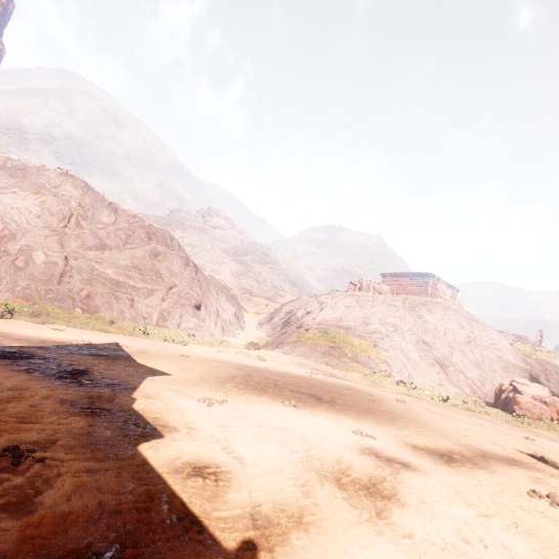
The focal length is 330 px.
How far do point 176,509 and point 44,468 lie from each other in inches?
60.1

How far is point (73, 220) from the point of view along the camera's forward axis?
2746cm

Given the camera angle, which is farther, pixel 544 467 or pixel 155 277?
pixel 155 277

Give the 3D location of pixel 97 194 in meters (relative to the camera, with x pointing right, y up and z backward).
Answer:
(-17.89, 8.36, -32.28)

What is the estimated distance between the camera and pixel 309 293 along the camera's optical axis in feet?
237

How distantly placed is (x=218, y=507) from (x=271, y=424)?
3.56m

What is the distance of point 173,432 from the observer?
5.41 metres

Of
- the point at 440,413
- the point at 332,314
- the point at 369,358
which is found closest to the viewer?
the point at 440,413

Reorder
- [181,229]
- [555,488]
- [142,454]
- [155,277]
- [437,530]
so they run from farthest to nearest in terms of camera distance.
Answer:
[181,229] > [155,277] > [555,488] > [142,454] > [437,530]

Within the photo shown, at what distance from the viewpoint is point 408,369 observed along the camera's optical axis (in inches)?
968

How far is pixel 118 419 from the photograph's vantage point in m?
5.51

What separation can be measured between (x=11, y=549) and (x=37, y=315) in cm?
1840

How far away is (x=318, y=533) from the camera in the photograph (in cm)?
343

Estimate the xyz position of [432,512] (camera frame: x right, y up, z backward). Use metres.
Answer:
(1.95, -2.97, -4.20)

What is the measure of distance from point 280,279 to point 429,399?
1960 inches

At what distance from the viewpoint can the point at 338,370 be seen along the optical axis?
2169 cm

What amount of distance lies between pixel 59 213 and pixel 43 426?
27.7 m

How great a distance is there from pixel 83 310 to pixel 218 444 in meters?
20.2

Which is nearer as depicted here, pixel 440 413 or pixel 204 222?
pixel 440 413

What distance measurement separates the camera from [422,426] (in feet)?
33.5

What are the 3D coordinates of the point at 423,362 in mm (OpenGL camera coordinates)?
(11259, -6535, -25772)

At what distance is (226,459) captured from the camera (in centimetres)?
477
